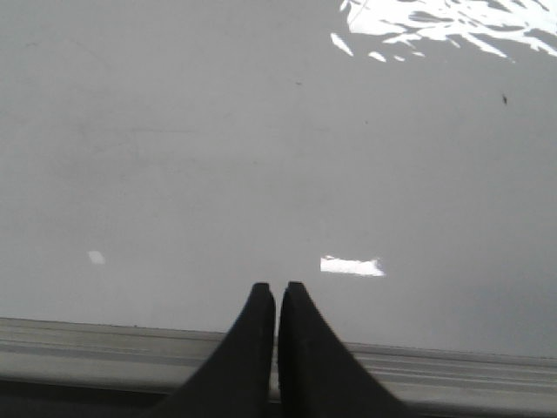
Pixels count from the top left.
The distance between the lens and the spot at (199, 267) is 21 centimetres.
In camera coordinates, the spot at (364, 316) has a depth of 21 centimetres.
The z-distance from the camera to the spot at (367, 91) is 21 centimetres.
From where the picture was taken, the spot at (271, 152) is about 21 centimetres away.
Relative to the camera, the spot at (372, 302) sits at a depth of 21 centimetres.
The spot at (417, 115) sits 21 centimetres from the camera.
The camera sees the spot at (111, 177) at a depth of 21 centimetres.
